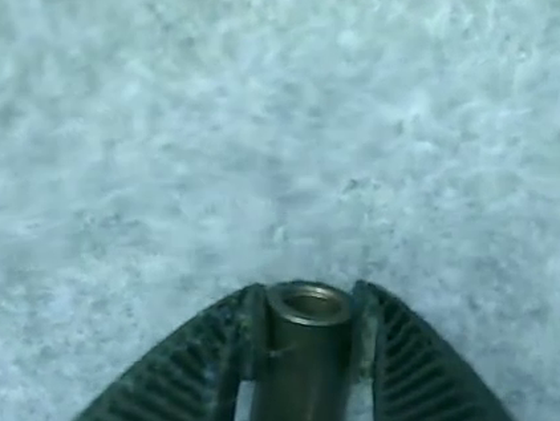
<question>What's the camera depth reading for the sleeve at (297, 405)?
[A] 2.6 inches [B] 4.3 inches</question>
<answer>B</answer>
<question>What's the camera depth reading for pixel (341, 286)?
[A] 19.8 inches [B] 4.7 inches [C] 9.6 inches</question>
<answer>B</answer>
<question>What's the camera depth reading for pixel (385, 315)?
[A] 2.4 inches [B] 4.4 inches</question>
<answer>B</answer>
<question>What's the camera depth reading for pixel (243, 114)?
[A] 47.5 inches [B] 9.8 inches [C] 21.6 inches [D] 4.5 inches</question>
<answer>D</answer>
<question>What's the camera depth reading for pixel (466, 120)?
[A] 11.6 inches [B] 2.4 inches [C] 4.0 inches [D] 6.8 inches</question>
<answer>C</answer>
<question>What's the camera depth reading for pixel (166, 104)?
[A] 4.6 inches [B] 9.4 inches [C] 19.2 inches</question>
<answer>A</answer>
